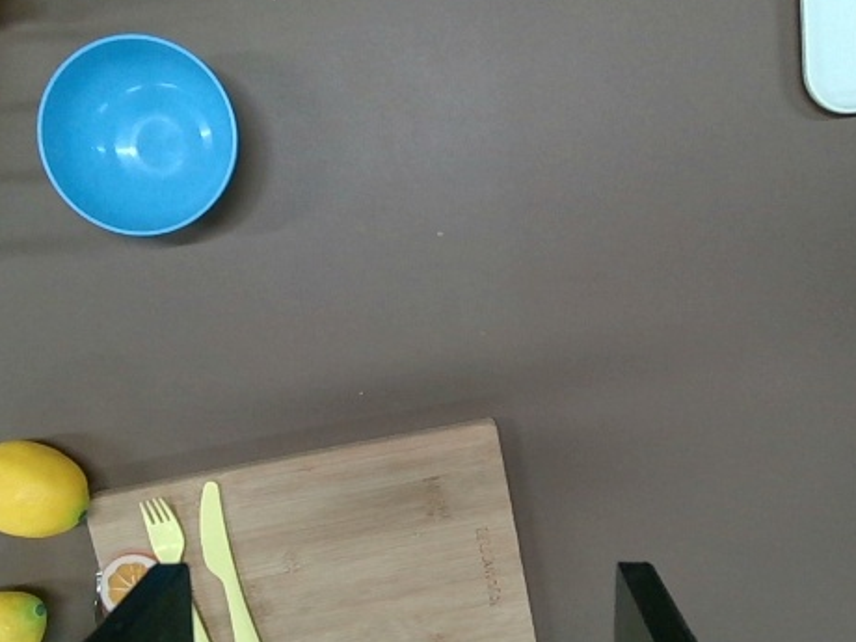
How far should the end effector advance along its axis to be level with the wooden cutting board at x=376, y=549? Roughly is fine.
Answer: 39 cm.
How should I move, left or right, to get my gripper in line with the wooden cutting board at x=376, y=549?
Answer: Left.
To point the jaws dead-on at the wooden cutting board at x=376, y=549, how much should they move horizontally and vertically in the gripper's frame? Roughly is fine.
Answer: Left by 5 cm / down by 17 cm.
